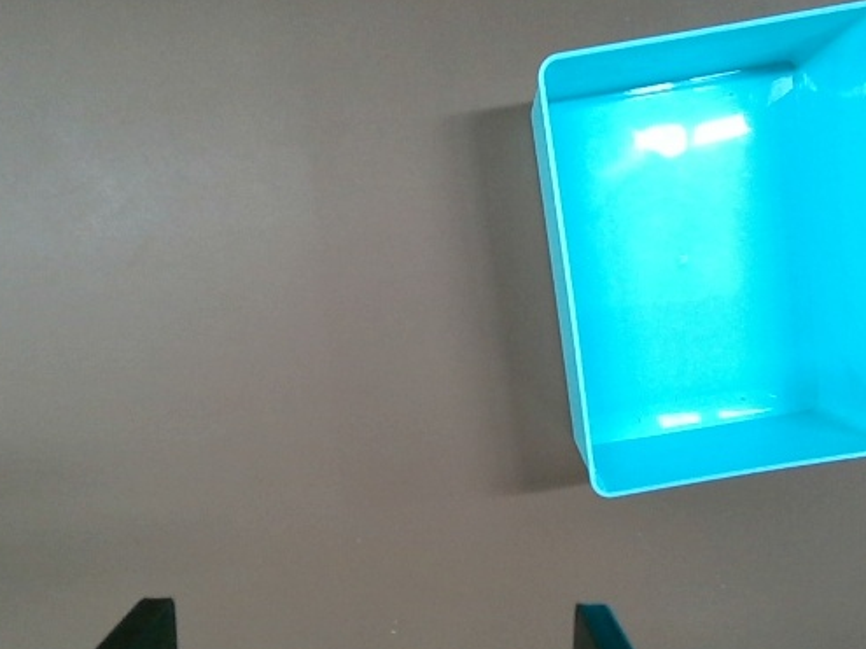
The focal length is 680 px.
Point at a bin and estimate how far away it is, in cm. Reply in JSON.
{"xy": [560, 263], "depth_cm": 52.3}
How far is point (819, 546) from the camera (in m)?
0.629
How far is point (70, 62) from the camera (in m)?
0.562
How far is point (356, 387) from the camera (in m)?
0.605
